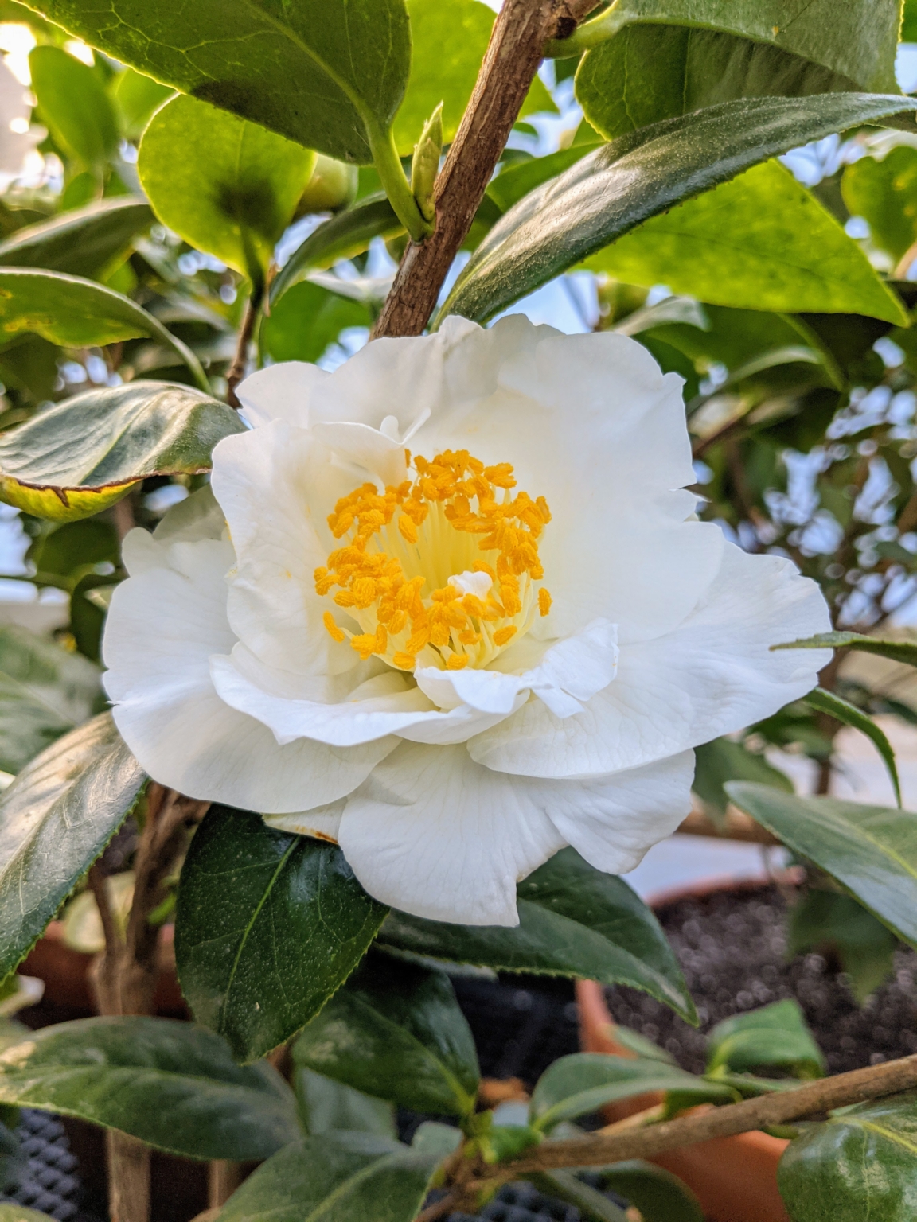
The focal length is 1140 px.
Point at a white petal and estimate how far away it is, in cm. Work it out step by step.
Pixel: (681, 679)
Edge pixels: (488, 766), (823, 600)
Apparent size = sqrt((823 - 488)^2 + (766 - 600)^2) = 374 px
Real size: about 4.9 cm
Distance from the camera = focal length * real size / apparent size = 1140 * 4.9 / 374 = 14.9 cm
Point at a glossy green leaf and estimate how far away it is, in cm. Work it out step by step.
Pixel: (753, 252)
Edge pixels: (595, 254), (883, 282)
Apparent size = sqrt((883 - 595)^2 + (282 - 254)^2) = 289 px
Real size: about 4.7 cm
Distance from the camera = focal length * real size / apparent size = 1140 * 4.7 / 289 = 18.5 cm
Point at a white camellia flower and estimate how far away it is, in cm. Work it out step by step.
Pixel: (451, 615)
Edge pixels: (104, 649), (813, 585)
Apparent size = sqrt((813 - 104)^2 + (649 - 585)^2) = 712 px
Real size: about 9.6 cm
Distance from the camera = focal length * real size / apparent size = 1140 * 9.6 / 712 = 15.4 cm
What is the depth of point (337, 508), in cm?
16.2
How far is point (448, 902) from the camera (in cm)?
14.0
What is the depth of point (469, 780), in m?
0.149
